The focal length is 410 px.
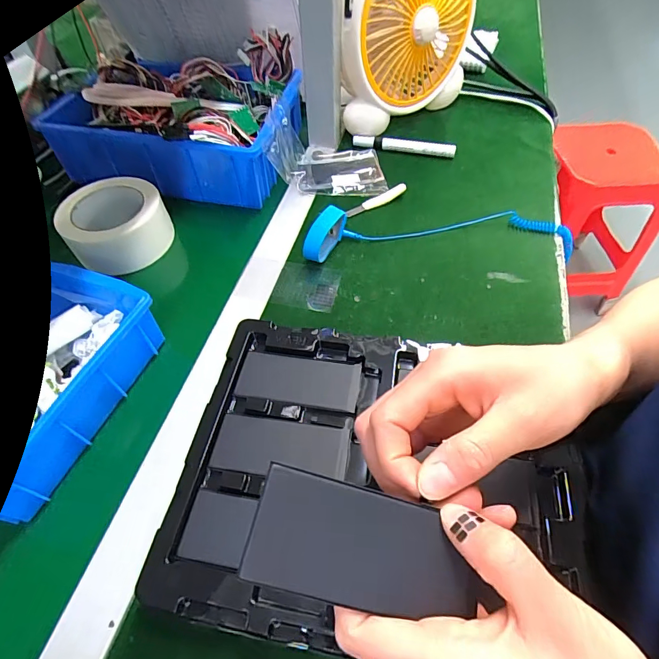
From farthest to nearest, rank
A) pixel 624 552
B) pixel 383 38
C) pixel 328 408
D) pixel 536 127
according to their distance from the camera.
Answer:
pixel 536 127 > pixel 383 38 > pixel 328 408 > pixel 624 552

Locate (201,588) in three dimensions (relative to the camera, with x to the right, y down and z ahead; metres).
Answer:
(-0.078, 0.159, 0.249)

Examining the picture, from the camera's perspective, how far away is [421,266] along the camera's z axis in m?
0.45

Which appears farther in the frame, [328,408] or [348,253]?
[348,253]

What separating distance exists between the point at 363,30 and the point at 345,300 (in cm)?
33.5

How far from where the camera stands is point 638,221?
1350mm

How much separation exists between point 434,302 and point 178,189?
34.7 cm

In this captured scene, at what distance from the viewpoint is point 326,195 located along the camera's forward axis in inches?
20.03

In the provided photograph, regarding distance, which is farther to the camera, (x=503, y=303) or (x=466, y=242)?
(x=466, y=242)

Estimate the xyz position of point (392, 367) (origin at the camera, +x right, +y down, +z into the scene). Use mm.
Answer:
(52, 31, 338)

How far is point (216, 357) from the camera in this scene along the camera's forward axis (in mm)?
355

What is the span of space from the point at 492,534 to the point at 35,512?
12.72 inches

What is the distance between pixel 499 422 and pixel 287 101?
0.46m

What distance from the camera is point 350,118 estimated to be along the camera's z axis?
1.879 feet

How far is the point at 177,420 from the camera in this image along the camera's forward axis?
1.112 ft

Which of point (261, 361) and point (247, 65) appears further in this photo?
point (247, 65)

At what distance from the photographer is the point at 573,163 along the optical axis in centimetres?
104.8

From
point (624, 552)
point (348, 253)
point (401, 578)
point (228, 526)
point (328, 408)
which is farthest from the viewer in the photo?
point (348, 253)

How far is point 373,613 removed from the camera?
6.23 inches

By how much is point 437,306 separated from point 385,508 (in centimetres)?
27.3

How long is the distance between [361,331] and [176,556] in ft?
0.78

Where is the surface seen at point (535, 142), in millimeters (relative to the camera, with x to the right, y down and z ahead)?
(291, -264, 575)

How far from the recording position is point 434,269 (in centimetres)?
44.5
